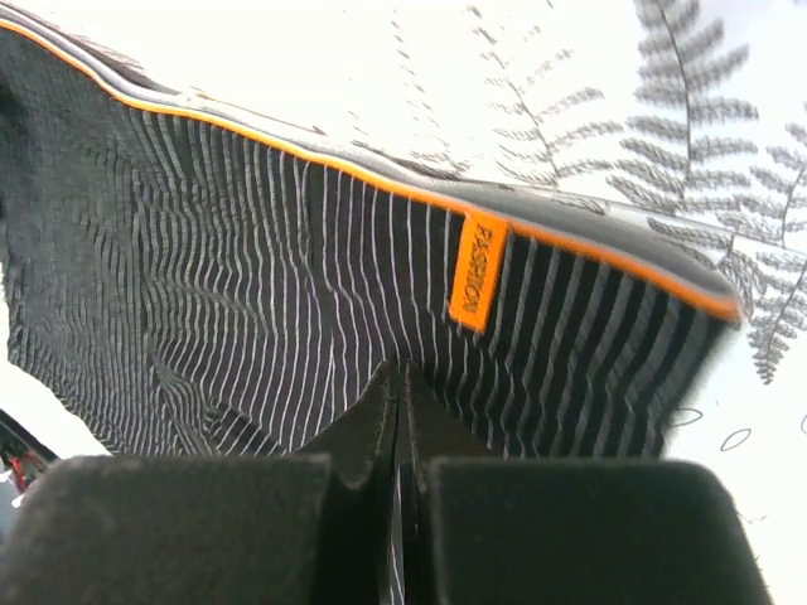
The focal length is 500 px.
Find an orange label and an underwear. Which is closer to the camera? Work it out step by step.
Orange label: pixel (483, 238), depth ≈ 12.6 cm
Underwear: pixel (217, 264), depth ≈ 18.6 cm
Compare the depths: 12.6 < 18.6
Closer to the camera: orange label
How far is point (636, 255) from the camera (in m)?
0.109
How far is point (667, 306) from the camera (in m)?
0.111
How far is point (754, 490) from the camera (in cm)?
11.8
